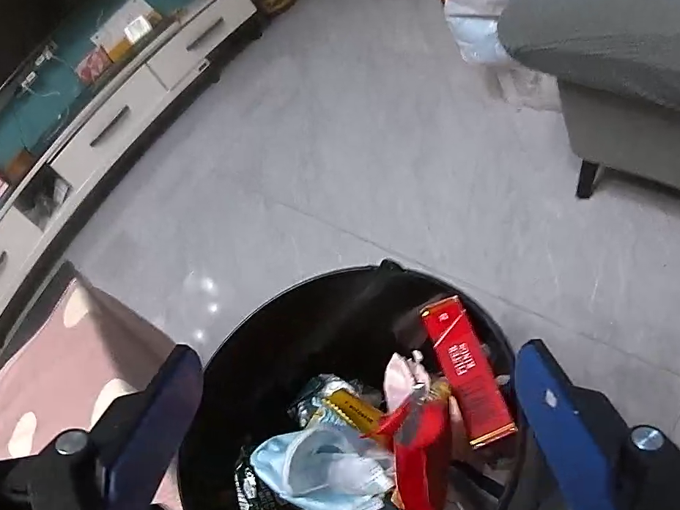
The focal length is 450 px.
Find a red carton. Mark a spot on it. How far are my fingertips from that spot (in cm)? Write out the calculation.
Where the fingertips would meet: pixel (367, 352), depth ≈ 12.9 cm
Red carton: pixel (464, 375), depth ≈ 21.2 cm
Ahead = object depth − fingertip depth = 21.2 − 12.9 = 8.3 cm
Right of the fingertips ≈ 4.8 cm
Down from the fingertips ≈ 3.6 cm
Straight-line distance = √(ahead² + right² + down²) = √(8.3² + 4.8² + 3.6²) = 10.2 cm
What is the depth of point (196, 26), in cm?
179.0
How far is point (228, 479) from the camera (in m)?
0.268
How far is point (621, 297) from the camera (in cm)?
59.0
